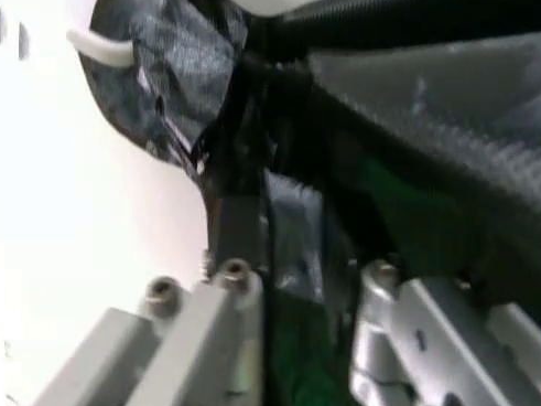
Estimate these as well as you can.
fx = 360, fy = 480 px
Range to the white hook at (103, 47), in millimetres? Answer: The white hook at (103, 47) sits about 128 mm away.
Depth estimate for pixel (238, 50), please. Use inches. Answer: Close to 5 in.
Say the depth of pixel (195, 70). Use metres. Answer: I'd say 0.12 m.
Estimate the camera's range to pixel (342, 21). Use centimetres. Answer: Its depth is about 11 cm.
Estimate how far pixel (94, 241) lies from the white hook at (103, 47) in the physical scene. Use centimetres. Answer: My estimate is 15 cm.
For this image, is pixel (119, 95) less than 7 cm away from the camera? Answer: no
